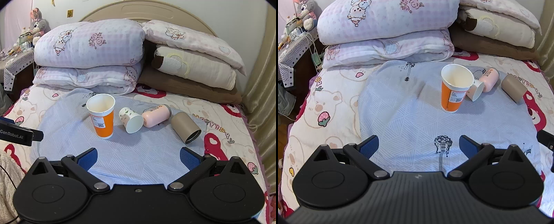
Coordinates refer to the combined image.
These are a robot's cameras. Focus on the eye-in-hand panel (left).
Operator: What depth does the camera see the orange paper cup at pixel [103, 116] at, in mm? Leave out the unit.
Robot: 339
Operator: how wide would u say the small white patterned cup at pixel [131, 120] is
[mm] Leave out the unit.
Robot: 68
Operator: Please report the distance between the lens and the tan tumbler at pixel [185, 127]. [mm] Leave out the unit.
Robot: 420
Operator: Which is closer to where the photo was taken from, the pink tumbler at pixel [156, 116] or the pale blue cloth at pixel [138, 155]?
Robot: pale blue cloth
